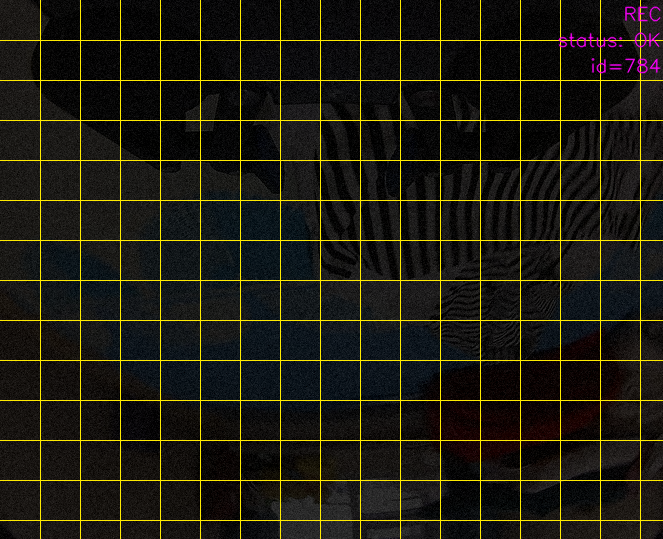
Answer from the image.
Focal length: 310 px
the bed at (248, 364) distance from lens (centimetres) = 62.0
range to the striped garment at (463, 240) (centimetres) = 32.6
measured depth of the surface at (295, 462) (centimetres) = 118.7
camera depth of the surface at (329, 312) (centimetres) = 45.8
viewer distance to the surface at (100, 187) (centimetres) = 24.5
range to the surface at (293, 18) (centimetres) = 3.7
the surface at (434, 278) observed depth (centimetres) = 38.4
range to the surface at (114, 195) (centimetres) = 25.7
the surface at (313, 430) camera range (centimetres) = 117.5
